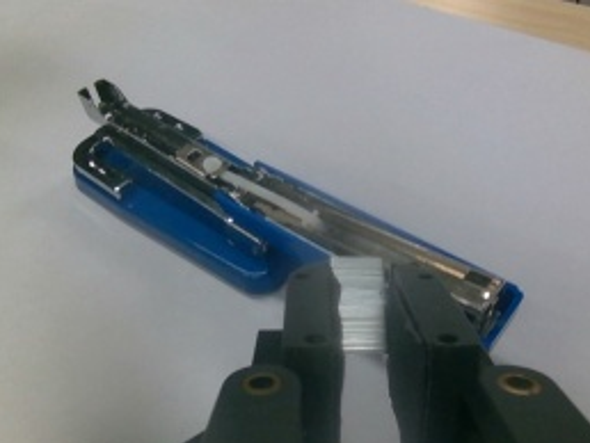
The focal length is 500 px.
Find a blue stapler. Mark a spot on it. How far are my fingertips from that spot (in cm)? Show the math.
Where the fingertips would meet: pixel (354, 302), depth ≈ 11.2 cm
Blue stapler: pixel (225, 208), depth ≈ 19.6 cm
Ahead = object depth - fingertip depth = 19.6 - 11.2 = 8.4 cm
Right of the fingertips ≈ -4.4 cm
Down from the fingertips ≈ -3.2 cm
Distance = √(ahead² + right² + down²) = √(8.4² + (-4.4)² + (-3.2)²) = 10.0 cm
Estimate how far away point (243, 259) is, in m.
0.20
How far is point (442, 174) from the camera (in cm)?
23.3
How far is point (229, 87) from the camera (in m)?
0.29
